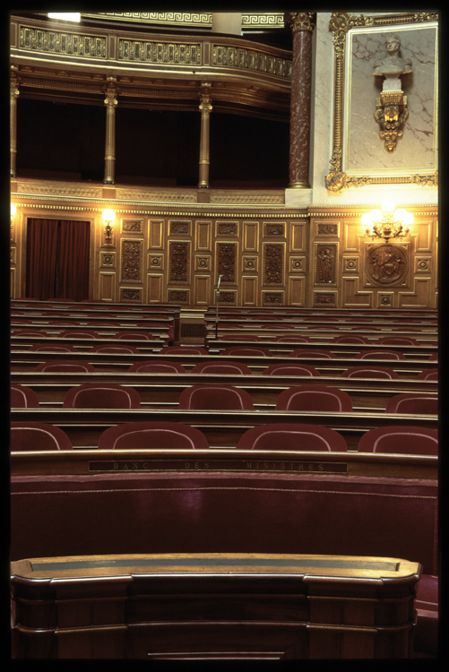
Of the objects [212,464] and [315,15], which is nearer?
[212,464]

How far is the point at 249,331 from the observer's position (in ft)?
29.8

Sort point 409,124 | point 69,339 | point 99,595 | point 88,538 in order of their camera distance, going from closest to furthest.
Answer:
point 99,595 → point 88,538 → point 69,339 → point 409,124

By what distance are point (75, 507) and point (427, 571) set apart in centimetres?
129

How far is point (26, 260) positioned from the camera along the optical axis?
16078mm

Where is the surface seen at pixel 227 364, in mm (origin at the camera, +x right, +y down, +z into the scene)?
(23, 243, 5570)

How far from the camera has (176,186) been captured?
16.6 meters

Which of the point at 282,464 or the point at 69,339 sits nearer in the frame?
the point at 282,464

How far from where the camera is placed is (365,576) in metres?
1.29

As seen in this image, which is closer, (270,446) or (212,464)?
(212,464)

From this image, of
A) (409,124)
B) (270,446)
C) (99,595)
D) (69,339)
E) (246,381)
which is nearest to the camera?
(99,595)

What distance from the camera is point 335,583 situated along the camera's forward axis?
128 centimetres

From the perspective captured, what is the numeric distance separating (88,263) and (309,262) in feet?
18.1

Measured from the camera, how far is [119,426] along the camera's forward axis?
9.86ft

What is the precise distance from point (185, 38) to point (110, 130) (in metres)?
2.84

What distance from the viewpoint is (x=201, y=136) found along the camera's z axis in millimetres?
16672

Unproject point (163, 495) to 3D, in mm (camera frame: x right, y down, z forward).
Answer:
(-223, 581, 2365)

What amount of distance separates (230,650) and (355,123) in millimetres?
15363

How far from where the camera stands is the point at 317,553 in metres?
2.32

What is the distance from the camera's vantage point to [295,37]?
15.7 metres

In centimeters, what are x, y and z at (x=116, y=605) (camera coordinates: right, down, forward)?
(-21, 53, 129)

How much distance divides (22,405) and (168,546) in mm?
2094

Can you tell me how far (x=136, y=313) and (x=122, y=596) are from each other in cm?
1044
